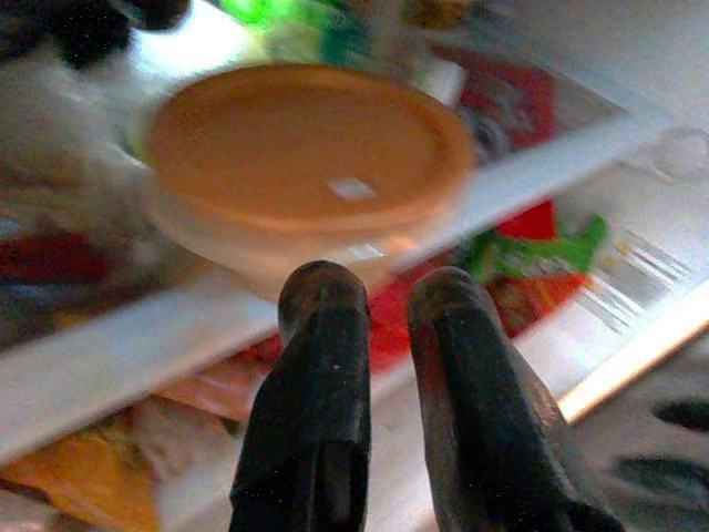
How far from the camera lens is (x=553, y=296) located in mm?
470

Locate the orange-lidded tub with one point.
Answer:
[305,166]

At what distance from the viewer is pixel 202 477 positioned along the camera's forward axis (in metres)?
0.312

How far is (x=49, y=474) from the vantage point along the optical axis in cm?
23.7

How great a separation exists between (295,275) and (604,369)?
0.555 m

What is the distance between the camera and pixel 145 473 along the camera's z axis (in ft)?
0.940

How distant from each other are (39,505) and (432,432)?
0.867ft

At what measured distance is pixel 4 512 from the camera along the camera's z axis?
0.731 ft

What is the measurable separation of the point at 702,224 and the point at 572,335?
0.195 meters

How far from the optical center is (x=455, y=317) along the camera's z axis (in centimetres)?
7.3

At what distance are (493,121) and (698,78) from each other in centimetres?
16.9

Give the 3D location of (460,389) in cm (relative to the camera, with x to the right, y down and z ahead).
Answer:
(1.4, 1.7, 6.2)

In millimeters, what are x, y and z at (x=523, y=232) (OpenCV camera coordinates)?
(151, -29, 403)

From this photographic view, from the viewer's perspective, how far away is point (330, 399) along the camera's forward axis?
0.205 feet

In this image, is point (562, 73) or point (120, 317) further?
point (562, 73)

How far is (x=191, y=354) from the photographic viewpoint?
6.15 inches

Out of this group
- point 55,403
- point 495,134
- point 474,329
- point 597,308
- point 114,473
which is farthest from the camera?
point 597,308

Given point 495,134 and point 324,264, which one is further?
point 495,134
